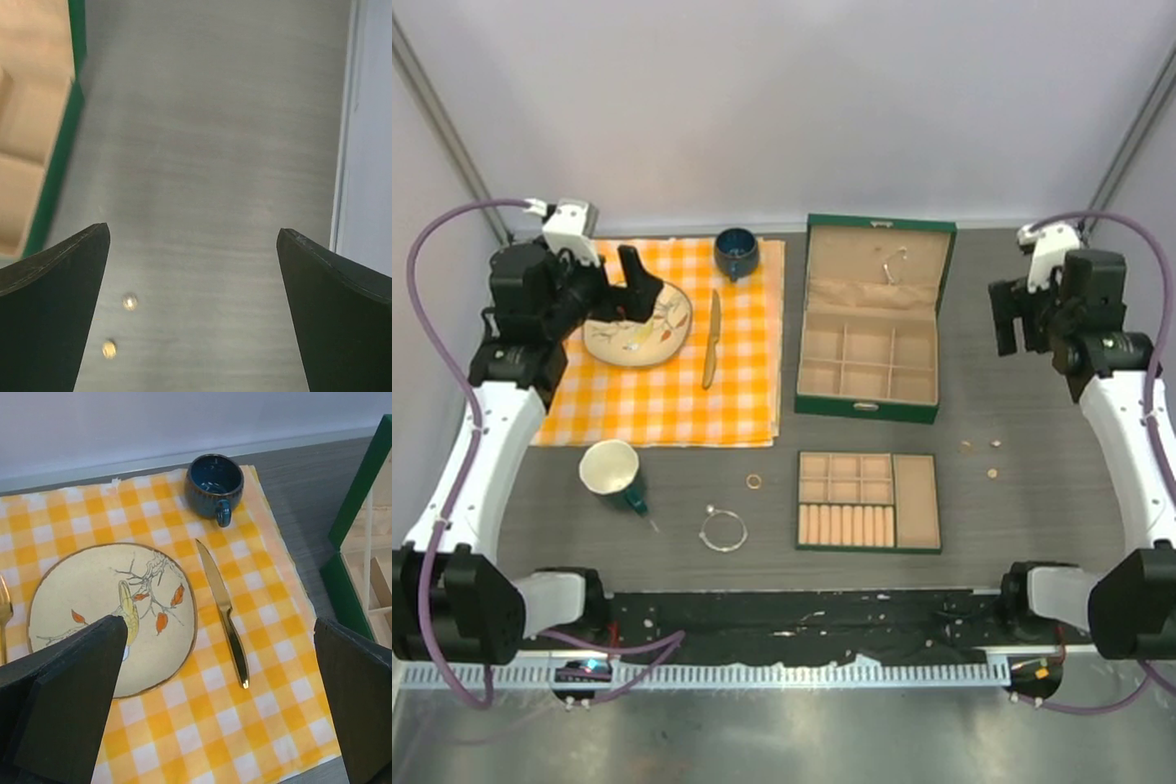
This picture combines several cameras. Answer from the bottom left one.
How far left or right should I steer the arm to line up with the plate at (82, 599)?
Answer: 17.2 cm left.
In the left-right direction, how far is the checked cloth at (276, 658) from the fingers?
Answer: 6.9 cm right.
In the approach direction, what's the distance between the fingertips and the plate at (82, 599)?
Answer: 16.5 cm.
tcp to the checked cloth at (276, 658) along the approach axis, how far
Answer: 11.5 cm.
